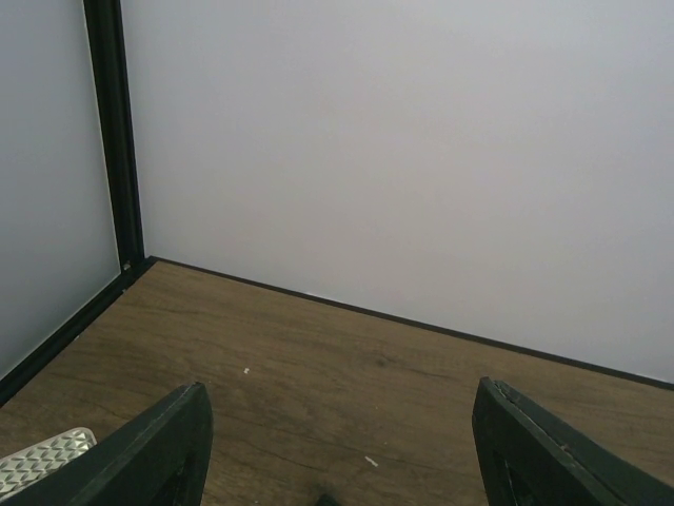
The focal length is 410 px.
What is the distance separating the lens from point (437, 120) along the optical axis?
510mm

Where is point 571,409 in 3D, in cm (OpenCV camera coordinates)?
(30.6, 20.4, 54.4)

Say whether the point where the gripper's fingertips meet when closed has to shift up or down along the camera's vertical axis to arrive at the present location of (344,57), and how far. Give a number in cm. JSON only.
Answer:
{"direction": "up", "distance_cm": 27.3}

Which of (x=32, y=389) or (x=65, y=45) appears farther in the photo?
(x=65, y=45)

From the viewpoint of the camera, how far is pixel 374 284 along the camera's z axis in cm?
65.0

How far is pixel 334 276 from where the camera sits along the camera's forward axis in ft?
2.149

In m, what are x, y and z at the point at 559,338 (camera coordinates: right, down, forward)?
(0.343, 0.129, 0.643)

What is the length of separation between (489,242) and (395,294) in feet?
0.534

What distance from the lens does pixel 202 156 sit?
0.588m

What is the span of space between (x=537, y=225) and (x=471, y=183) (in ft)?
0.358

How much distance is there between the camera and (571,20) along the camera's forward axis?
43.6 centimetres

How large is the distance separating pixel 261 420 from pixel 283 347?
115mm

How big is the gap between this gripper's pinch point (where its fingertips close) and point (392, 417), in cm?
42.6

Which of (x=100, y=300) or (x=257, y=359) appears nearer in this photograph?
(x=257, y=359)

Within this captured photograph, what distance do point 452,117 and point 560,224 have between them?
8.18 inches

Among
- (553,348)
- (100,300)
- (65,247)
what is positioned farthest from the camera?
(553,348)

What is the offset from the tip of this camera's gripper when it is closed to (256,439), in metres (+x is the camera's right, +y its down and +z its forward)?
(-0.091, 0.159, 0.341)

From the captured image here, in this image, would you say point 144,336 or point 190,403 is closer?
point 190,403

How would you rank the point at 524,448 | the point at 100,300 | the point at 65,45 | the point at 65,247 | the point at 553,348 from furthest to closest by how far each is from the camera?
the point at 553,348 > the point at 100,300 > the point at 65,247 > the point at 65,45 > the point at 524,448

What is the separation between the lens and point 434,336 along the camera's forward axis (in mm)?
622

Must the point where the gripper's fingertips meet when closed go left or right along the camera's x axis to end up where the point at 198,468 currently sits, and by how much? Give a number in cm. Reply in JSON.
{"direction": "left", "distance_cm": 3.1}

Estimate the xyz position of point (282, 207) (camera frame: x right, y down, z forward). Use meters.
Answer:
(-0.086, -0.073, 0.608)

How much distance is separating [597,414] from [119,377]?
60.5 cm

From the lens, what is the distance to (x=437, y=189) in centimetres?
55.5

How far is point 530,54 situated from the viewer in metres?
0.458

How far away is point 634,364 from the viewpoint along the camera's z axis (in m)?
0.644

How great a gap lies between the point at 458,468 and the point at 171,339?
37.8 cm
